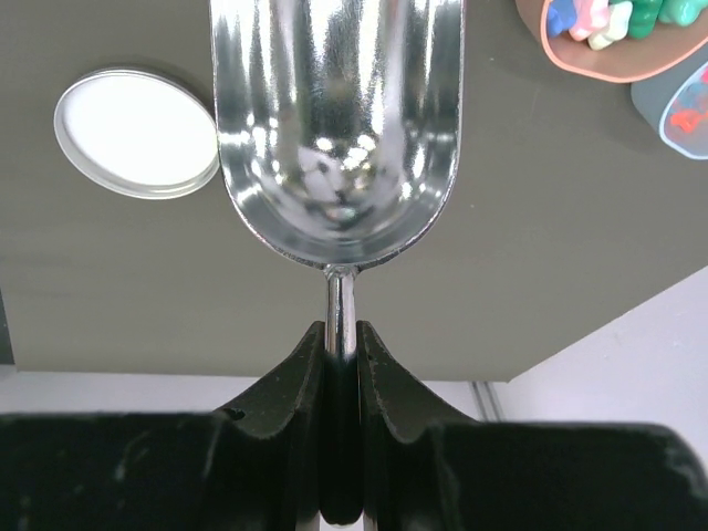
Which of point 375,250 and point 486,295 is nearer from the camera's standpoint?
point 375,250

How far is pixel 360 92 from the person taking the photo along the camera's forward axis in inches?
3.70

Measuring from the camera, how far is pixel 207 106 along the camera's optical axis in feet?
0.80

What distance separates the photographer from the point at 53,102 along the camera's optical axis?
22.5 centimetres

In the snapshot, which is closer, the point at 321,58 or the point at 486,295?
the point at 321,58

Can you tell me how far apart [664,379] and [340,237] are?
0.62 meters

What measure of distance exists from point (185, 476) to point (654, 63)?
28.3 centimetres

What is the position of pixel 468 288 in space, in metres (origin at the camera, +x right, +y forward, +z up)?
(0.122, 0.462, -0.020)

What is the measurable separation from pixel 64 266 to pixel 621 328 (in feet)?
2.18

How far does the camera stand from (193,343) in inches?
18.08

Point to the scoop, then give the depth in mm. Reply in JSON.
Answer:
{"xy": [337, 133], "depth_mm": 96}

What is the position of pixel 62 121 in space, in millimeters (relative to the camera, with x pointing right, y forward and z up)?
(-157, 231, 80)

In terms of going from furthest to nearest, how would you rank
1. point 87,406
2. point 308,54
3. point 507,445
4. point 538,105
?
1. point 87,406
2. point 538,105
3. point 308,54
4. point 507,445

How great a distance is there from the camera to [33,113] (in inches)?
8.97

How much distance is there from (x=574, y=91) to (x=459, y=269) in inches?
7.67

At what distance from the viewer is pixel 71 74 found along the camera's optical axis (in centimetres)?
21.5

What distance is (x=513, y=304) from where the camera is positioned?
51.4cm

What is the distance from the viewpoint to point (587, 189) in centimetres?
36.1
